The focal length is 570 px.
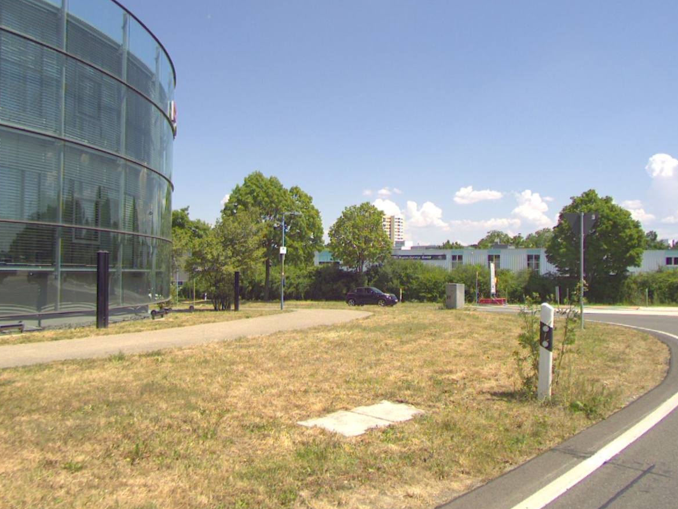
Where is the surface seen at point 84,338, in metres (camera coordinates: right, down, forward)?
(-5.16, 1.64, 11.14)

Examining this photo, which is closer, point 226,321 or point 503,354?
point 503,354

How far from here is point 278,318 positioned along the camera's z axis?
16802 millimetres

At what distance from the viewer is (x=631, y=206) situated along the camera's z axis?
6262 cm

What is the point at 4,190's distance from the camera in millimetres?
13442

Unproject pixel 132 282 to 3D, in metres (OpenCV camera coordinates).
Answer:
(-7.14, 0.93, 19.24)

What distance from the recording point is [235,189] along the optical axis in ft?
206

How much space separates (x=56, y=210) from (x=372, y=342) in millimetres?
8984

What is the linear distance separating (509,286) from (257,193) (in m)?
26.3

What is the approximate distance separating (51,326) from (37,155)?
13.9 ft

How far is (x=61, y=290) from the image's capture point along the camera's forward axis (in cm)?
1513

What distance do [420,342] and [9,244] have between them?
9850 millimetres

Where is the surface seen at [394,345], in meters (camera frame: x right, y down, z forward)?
(0.95, 1.54, 10.29)

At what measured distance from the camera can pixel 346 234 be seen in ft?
235

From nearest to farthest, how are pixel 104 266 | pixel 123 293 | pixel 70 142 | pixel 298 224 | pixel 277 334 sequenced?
pixel 277 334
pixel 104 266
pixel 70 142
pixel 123 293
pixel 298 224

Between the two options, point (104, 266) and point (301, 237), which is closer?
point (104, 266)

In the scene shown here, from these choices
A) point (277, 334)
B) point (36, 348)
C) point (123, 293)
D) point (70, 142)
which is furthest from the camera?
point (123, 293)

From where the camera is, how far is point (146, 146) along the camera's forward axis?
752 inches

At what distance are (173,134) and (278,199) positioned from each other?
1410 inches

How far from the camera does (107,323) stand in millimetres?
15193

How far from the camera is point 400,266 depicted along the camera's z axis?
71.1m

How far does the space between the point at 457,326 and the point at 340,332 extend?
3093 millimetres

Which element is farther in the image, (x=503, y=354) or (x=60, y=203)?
(x=60, y=203)
